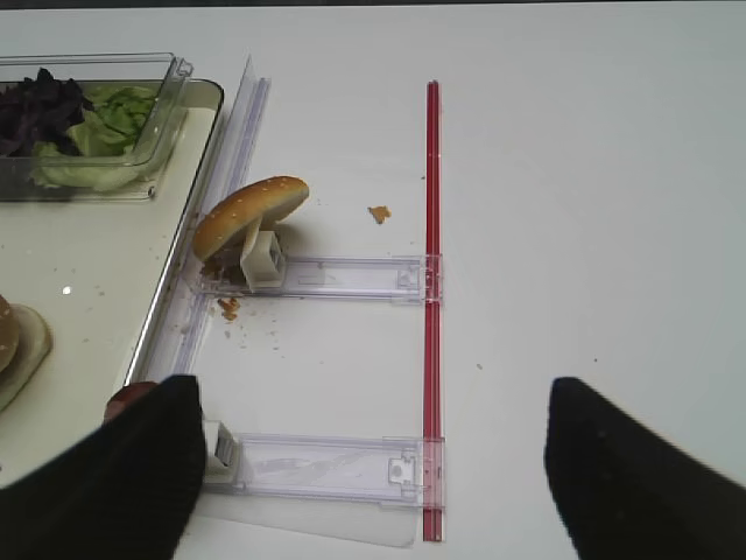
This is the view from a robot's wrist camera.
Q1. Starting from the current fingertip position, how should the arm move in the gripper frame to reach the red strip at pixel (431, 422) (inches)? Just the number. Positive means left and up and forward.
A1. [-1.4, -5.6, 7.3]

